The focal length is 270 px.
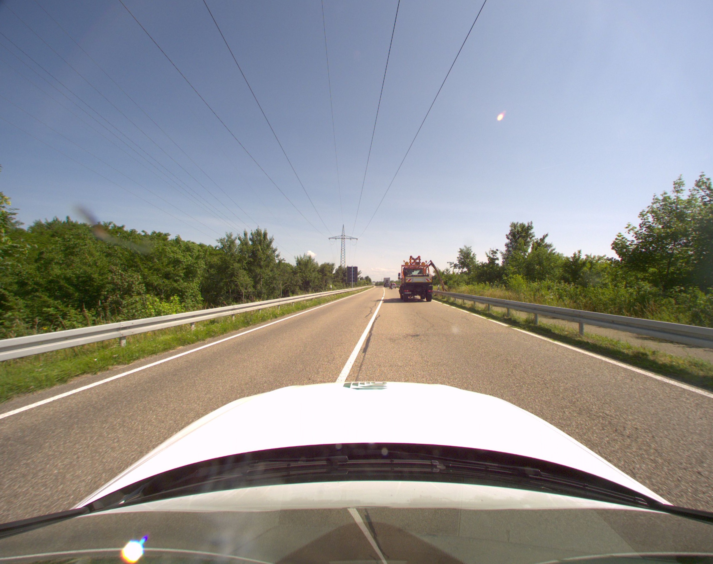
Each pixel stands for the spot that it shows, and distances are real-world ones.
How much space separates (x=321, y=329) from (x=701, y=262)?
1532 cm

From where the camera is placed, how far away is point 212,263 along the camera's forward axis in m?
25.1

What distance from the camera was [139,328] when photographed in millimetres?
6000

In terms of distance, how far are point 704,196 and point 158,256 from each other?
25.9 m

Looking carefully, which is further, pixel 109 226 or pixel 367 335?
pixel 109 226

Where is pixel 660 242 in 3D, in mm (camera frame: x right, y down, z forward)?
(15301, -1902, 13639)

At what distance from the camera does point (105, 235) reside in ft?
136

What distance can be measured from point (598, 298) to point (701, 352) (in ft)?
18.6

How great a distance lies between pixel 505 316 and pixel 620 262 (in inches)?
353

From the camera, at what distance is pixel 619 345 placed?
18.9 feet

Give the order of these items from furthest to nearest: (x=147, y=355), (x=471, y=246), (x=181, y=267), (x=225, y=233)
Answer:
1. (x=471, y=246)
2. (x=225, y=233)
3. (x=181, y=267)
4. (x=147, y=355)

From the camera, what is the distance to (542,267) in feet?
73.5

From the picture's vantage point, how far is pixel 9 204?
6817 mm

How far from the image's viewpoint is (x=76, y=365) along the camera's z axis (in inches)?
180

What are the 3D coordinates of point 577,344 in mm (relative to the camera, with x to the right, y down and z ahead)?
(5050, 1465, 6232)

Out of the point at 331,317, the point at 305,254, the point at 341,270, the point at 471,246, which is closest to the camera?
the point at 331,317

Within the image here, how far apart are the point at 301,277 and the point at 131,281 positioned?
88.7 ft

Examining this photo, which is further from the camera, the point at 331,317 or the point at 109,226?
the point at 109,226

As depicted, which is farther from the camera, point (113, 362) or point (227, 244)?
point (227, 244)

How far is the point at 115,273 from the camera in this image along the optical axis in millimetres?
14915

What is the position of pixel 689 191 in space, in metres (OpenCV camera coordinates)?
(15.25, -4.09, 12.42)

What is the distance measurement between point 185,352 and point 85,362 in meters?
1.61

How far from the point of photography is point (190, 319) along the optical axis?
7.55 meters
